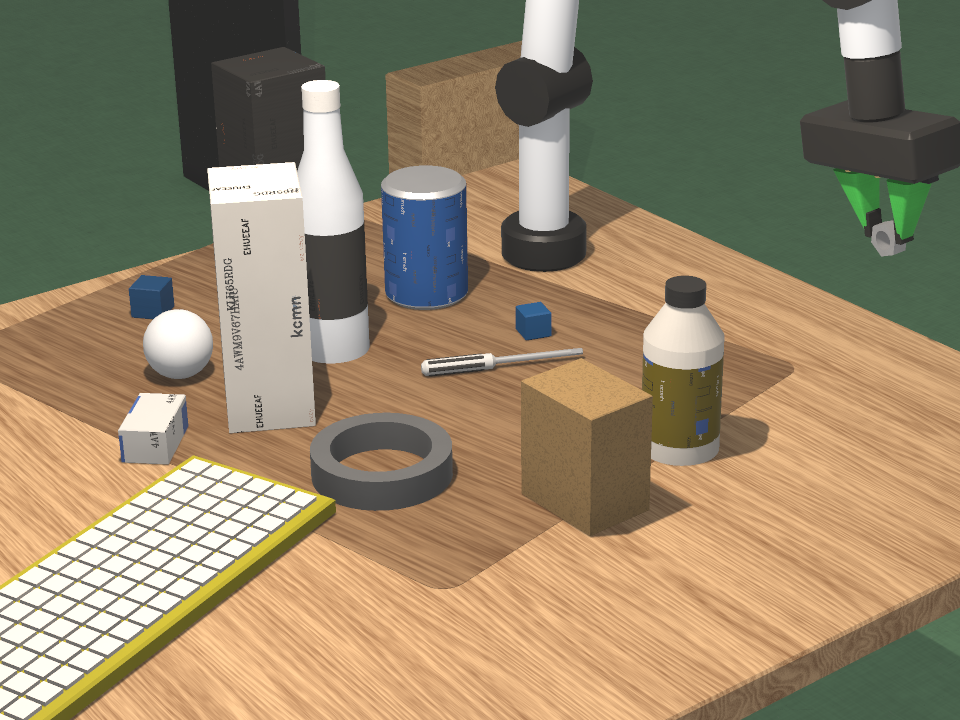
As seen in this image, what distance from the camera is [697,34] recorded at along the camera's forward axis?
4.799 metres

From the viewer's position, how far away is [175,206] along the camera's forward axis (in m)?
3.837

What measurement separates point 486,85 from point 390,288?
1699mm

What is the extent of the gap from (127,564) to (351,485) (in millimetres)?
176

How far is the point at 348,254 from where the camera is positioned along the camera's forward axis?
1588 mm

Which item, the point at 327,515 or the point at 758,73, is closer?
the point at 327,515

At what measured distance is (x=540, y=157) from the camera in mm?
1752

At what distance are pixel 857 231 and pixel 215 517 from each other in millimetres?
2499

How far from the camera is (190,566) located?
131.7 cm

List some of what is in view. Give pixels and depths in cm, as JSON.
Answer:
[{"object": "cube", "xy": [151, 296], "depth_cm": 169.6}, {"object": "block", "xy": [533, 321], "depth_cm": 165.2}]

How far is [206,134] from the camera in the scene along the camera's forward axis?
12.590 feet

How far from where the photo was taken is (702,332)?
56.15 inches

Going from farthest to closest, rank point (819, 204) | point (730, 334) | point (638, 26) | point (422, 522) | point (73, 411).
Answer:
point (638, 26) > point (819, 204) > point (730, 334) > point (73, 411) > point (422, 522)

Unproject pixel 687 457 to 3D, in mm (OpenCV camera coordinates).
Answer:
(155, 73, 1462)

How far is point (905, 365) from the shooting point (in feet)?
5.280

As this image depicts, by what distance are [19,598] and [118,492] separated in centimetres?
16.8

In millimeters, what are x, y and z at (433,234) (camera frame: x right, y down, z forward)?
(-40, -108, 1682)

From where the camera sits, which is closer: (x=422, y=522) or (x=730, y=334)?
(x=422, y=522)
